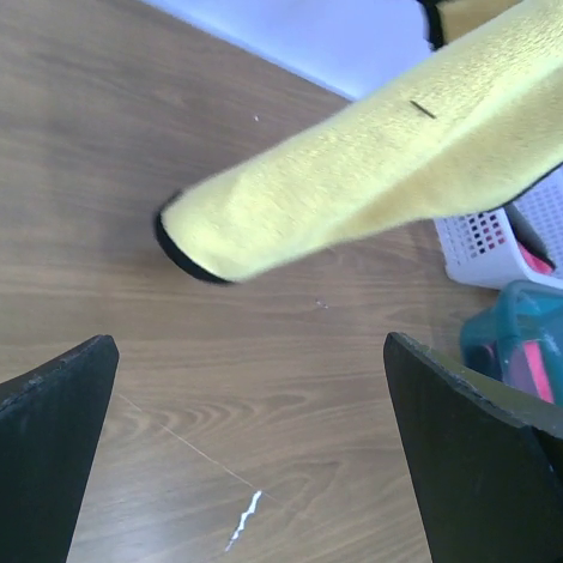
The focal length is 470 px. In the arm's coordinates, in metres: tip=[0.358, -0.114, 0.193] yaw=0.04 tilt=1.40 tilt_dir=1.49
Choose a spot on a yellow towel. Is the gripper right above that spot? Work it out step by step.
Yellow towel: pixel (530, 86)
Going straight down, the gripper lands at: (73, 434)
Offset right in the picture: about 0.109 m
Offset up in the picture: about 0.129 m
Picture right, in the arm's axes = (cos(yaw), sin(yaw)) = (cos(0.04), sin(0.04)) = (0.999, 0.040)
Picture up, in the arm's axes = (-sin(yaw), cos(yaw)) = (-0.040, 0.999)
Move = offset right * picture right + offset up * picture up = 0.109 * (0.999, 0.040) + 0.129 * (-0.040, 0.999) = (0.104, 0.133) m
New position = tip + move = (0.358, -0.114) + (0.104, 0.133) = (0.462, 0.019) m
Length of the move = sqrt(0.104^2 + 0.133^2) = 0.169 m
Lined up (within 0.02 m)? 0.169 >= 0.02, so no
